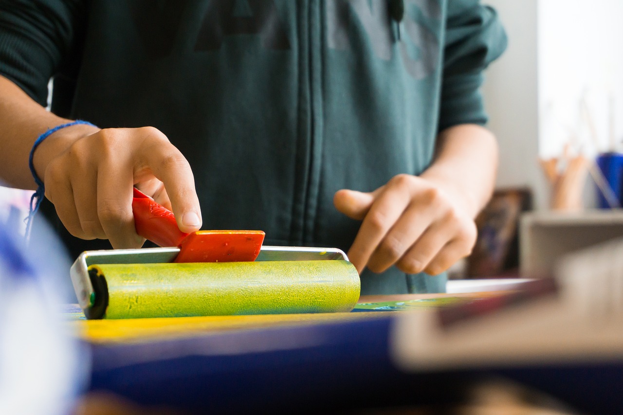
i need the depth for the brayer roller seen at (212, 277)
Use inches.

18.0 in

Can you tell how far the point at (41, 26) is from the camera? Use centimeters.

64.8 cm

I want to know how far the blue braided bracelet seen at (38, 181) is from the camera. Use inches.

21.9 in

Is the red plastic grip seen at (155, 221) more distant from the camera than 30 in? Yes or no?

No

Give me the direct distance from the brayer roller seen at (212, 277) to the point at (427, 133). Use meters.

0.397 m

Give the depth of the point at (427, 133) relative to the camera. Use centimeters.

80.1 cm

